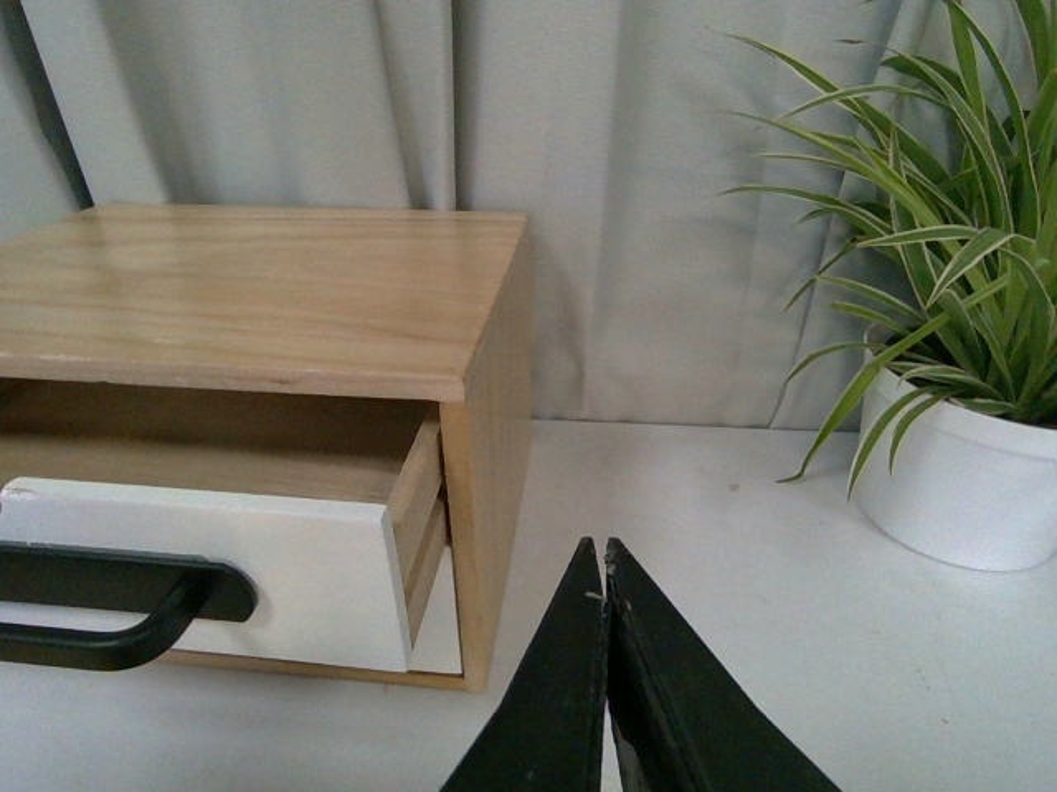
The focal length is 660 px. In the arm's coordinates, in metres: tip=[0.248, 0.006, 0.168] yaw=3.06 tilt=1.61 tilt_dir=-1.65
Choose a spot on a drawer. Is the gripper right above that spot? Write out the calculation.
Drawer: pixel (250, 560)
Going straight down, the gripper lands: below the picture
Error right in the picture ≈ -0.110 m
Error up in the picture ≈ 0.102 m
Picture right, in the arm's axes = (cos(yaw), sin(yaw)) = (cos(3.06), sin(3.06)) = (-0.997, 0.082)
Picture up, in the arm's axes = (-sin(yaw), cos(yaw)) = (-0.082, -0.997)
Move = error right · picture right + error up · picture up = -0.110 · (-0.997, 0.082) + 0.102 · (-0.082, -0.997) = (0.101, -0.111) m
New position = tip + move = (0.248, 0.006) + (0.101, -0.111) = (0.349, -0.105) m
Length of the move = √(0.101² + (-0.111)²) = 0.150 m
Lined up (within 0.02 m)? 0.150 ≥ 0.02, so no
